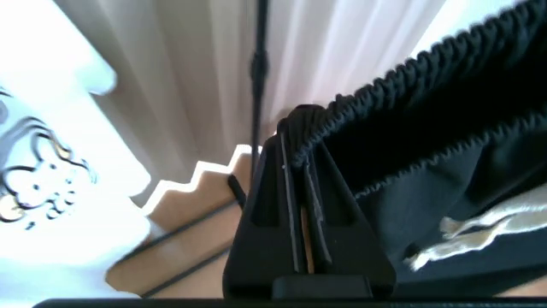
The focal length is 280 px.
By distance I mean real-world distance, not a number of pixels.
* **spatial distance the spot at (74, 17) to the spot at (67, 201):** 0.318 metres.
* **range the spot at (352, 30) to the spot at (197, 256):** 0.995 metres.
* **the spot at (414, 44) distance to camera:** 1.249 metres.
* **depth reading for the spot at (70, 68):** 0.473 metres.
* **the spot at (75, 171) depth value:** 0.481 metres.
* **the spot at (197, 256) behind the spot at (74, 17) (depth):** 0.603 metres.
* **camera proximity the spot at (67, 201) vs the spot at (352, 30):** The spot at (67, 201).
